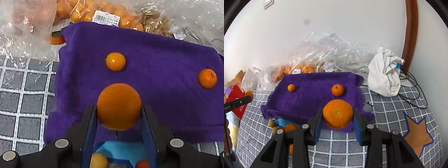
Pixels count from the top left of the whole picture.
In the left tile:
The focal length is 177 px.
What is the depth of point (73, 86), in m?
0.256
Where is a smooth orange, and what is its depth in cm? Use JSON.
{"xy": [118, 106], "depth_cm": 11.3}
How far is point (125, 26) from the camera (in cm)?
38.1
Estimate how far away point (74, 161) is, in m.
0.068
